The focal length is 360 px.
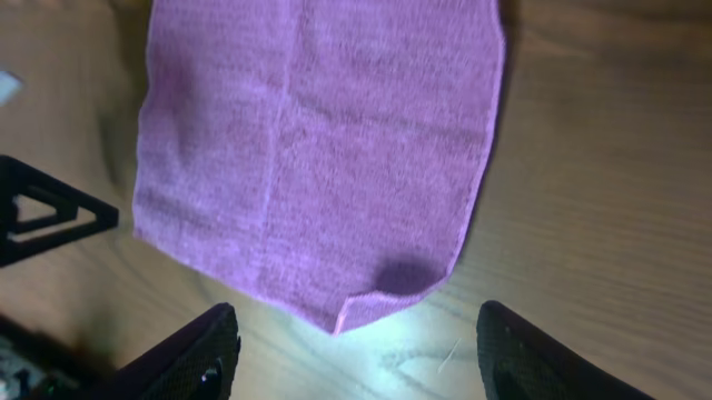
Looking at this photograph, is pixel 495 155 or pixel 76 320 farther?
pixel 76 320

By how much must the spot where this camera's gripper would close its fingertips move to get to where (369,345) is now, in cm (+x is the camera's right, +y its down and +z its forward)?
(1.3, 7.6, 17.6)

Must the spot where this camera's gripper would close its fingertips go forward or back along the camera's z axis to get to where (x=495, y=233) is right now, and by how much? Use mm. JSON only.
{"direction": "forward", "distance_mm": 131}

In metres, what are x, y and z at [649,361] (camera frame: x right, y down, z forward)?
(0.169, 0.093, 0.204)

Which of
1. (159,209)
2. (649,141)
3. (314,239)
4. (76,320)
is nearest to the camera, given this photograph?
(649,141)

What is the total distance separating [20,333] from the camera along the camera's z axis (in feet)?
1.483

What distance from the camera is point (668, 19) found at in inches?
7.10

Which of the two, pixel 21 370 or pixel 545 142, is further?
pixel 21 370

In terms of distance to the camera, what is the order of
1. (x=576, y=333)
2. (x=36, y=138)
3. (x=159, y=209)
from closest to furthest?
(x=576, y=333) < (x=159, y=209) < (x=36, y=138)

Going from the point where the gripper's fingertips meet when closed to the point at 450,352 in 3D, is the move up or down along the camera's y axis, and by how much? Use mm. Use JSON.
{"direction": "down", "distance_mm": 72}

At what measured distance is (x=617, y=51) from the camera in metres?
0.190

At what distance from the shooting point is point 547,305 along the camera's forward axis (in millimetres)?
220

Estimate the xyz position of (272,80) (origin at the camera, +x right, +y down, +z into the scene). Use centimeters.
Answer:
(-6.0, -8.8, 26.8)

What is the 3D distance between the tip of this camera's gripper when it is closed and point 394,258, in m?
0.160

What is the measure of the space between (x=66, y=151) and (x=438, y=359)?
41.0 cm

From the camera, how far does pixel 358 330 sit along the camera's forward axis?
10.75 inches

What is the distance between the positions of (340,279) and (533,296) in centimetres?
13.0

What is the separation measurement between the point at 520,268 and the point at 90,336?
1.487 ft

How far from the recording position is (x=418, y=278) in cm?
24.6

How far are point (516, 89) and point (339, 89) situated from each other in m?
0.112

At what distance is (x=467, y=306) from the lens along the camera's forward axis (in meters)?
0.239

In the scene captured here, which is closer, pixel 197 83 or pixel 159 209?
pixel 197 83

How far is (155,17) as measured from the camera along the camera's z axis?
0.301 metres

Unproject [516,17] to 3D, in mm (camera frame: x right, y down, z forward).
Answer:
(94, -104, 205)

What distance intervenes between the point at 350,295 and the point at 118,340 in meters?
0.289

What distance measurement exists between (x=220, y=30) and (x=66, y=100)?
0.669 feet

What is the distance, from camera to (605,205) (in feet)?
0.662
